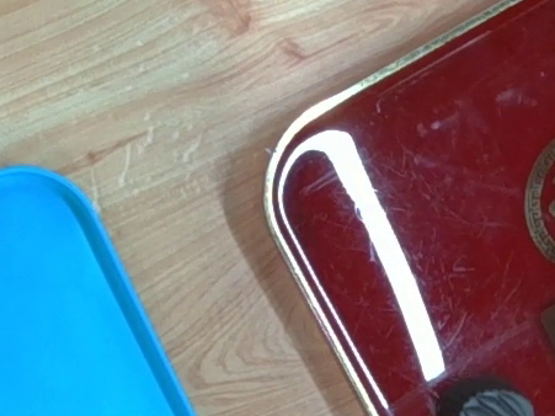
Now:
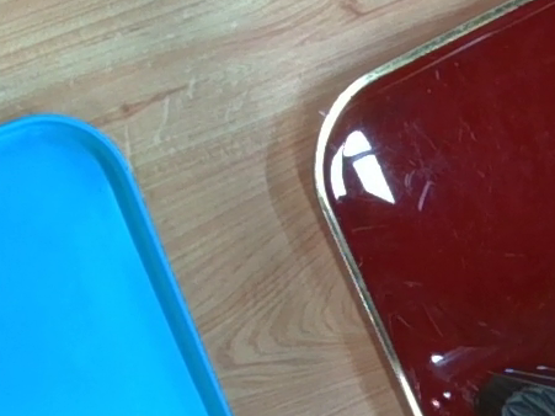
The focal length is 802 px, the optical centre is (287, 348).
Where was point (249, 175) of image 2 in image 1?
[208, 209]
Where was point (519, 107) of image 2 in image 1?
[459, 133]
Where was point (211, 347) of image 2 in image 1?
[182, 369]
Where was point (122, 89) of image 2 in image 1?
[87, 138]
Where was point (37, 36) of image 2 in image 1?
[7, 96]
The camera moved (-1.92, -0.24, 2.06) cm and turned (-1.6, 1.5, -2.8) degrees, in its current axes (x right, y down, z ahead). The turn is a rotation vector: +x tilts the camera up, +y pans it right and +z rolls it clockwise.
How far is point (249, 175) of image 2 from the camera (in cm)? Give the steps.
Same point in image 1: (208, 209)
Lens distortion: small
With the camera's turn undone = (208, 209) rotated by (1.6, -1.5, 2.8) degrees = (194, 181)
Parallax in x = 194 - 249 = -55 px
Pixels from centre = 194 - 287 = -93 px
Depth = (focal length × move right - pixels from centre × move ahead) / parallax = (802 × (-1.92) - (-93) × 2.06) / (-55) = (-1539.84 - (-191.58)) / (-55) = -1348.26 / (-55) = 24.5 cm
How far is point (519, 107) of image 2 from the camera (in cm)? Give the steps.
Same point in image 1: (459, 133)
Lens distortion: small
With the camera's turn undone = (459, 133) rotated by (1.6, -1.5, 2.8) degrees = (449, 118)
Parallax in x = 449 - 519 = -70 px
Pixels from centre = 449 - 287 = 162 px
Depth = (focal length × move right - pixels from centre × move ahead) / parallax = (802 × (-1.92) - 162 × 2.06) / (-70) = (-1539.84 - 333.72) / (-70) = -1873.56 / (-70) = 26.8 cm
